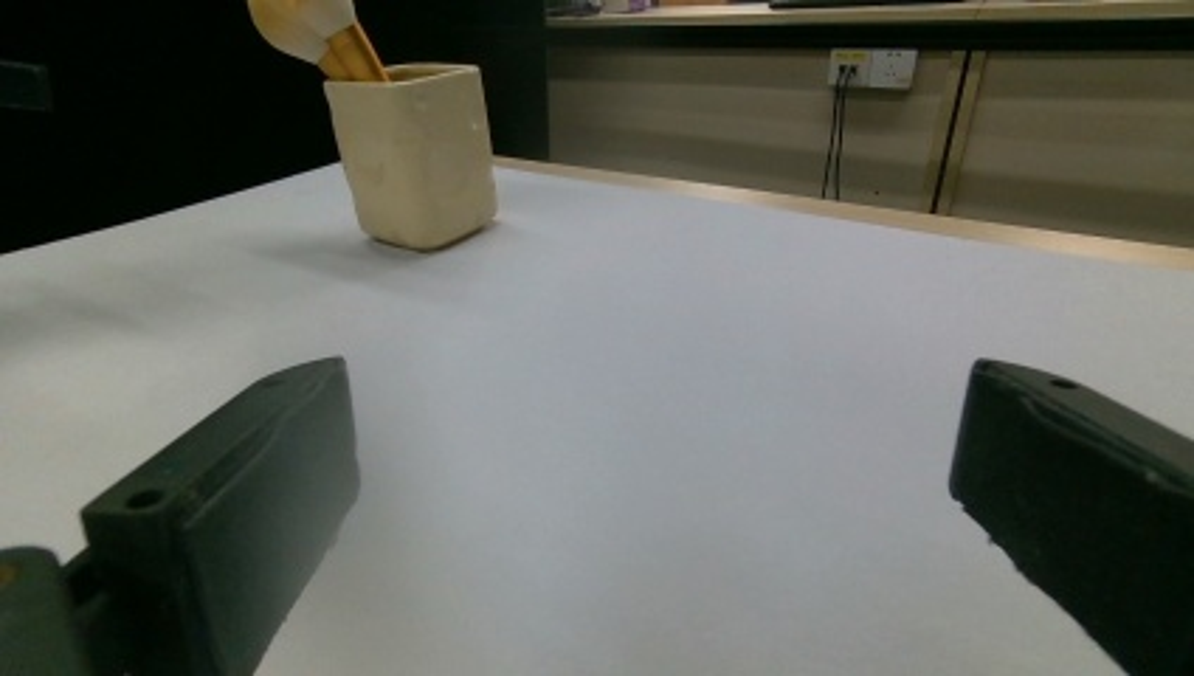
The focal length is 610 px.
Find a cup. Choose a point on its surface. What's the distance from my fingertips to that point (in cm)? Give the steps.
Where the fingertips would meet: at (643, 372), depth ≈ 11.2 cm
Cup: at (409, 119), depth ≈ 36.7 cm
Ahead = object depth - fingertip depth = 36.7 - 11.2 = 25.5 cm
Right of the fingertips ≈ -12.0 cm
Down from the fingertips ≈ -13.7 cm
Distance = √(ahead² + right² + down²) = √(25.5² + (-12.0)² + (-13.7)²) = 31.3 cm
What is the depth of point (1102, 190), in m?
1.22
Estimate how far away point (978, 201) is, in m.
1.34
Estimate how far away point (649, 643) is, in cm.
16.2
